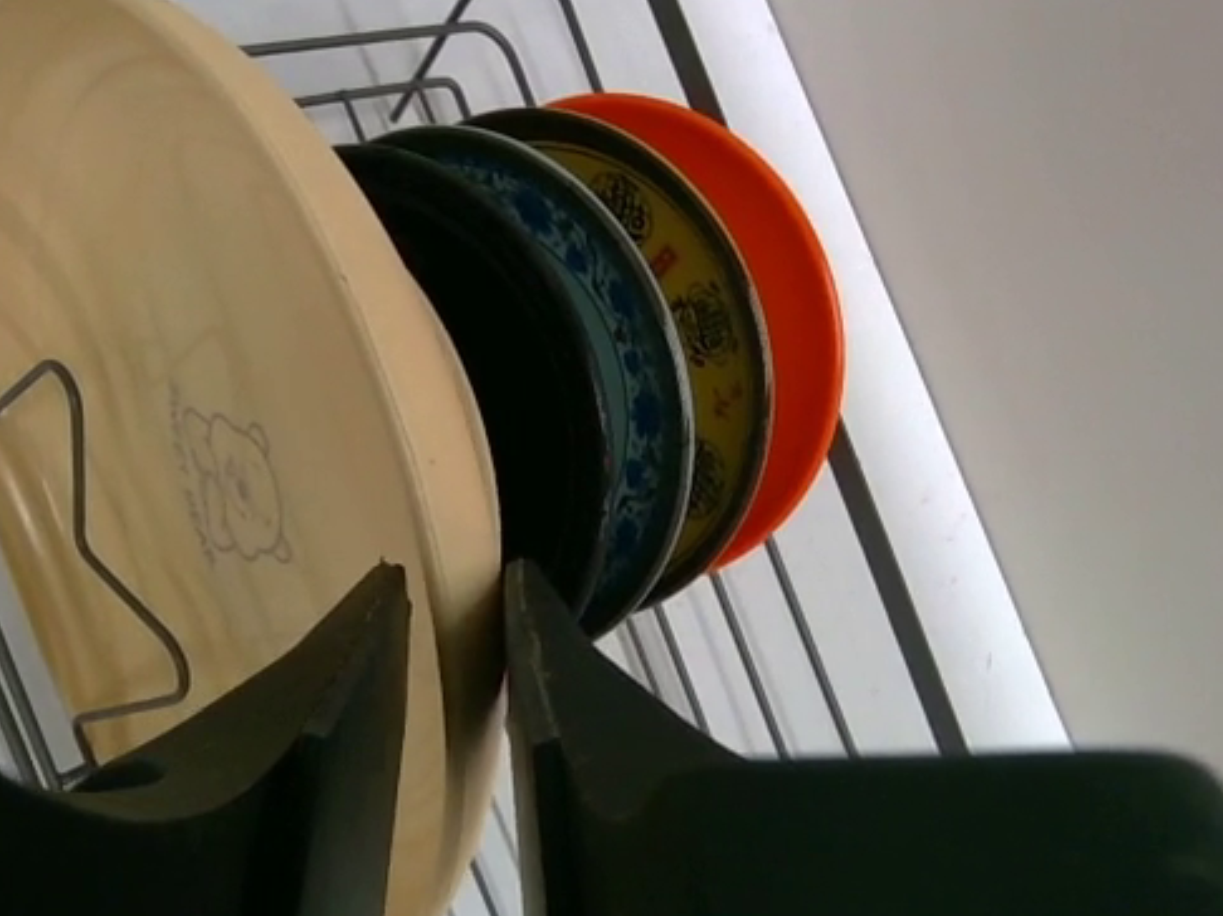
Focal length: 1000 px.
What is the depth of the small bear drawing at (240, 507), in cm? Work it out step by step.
True size ≈ 3.0 cm
Edge pixels: (220, 414), (252, 559)
Size in the image = √((252 − 220)² + (559 − 414)²) = 148 px
Distance from the camera = focal length × true size ÷ size in the image = 1000 × 3.0 ÷ 148 = 20.3 cm
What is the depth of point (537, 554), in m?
0.234
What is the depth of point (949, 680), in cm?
47.9
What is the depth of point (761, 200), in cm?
26.1
